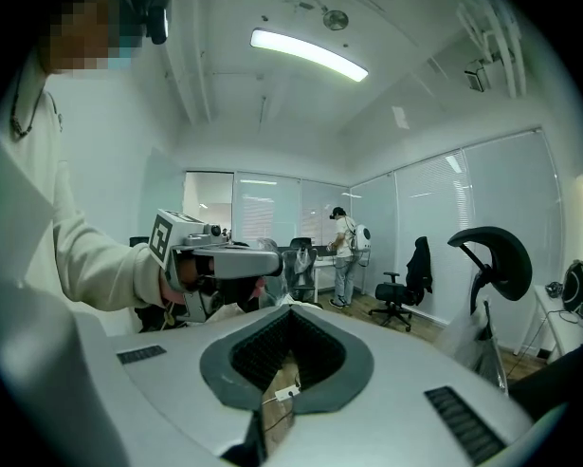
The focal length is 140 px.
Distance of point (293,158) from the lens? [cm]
283.3 cm
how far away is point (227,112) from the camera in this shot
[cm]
226.4 cm
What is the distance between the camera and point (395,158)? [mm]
2043 mm
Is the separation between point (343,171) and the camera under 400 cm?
Yes
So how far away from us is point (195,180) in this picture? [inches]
93.5 in
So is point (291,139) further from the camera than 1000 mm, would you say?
Yes
